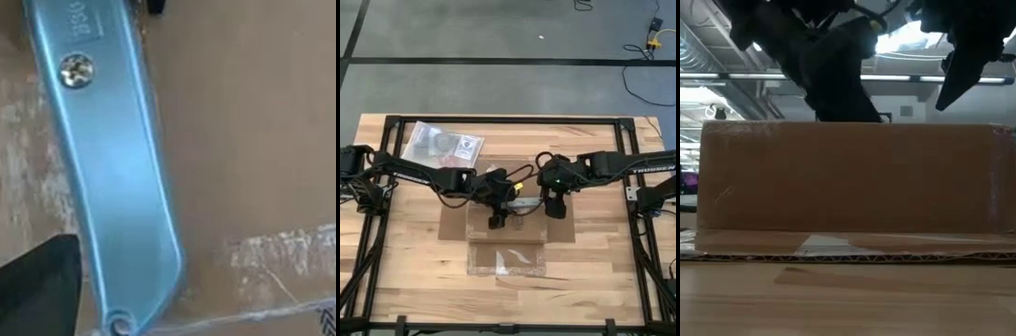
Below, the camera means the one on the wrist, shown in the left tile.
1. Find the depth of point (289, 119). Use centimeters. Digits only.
15.7
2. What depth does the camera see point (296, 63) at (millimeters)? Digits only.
161
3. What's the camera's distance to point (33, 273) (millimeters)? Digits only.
85
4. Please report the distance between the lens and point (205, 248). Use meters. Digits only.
0.151
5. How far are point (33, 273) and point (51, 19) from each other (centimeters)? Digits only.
8.9
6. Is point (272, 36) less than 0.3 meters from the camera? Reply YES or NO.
YES.
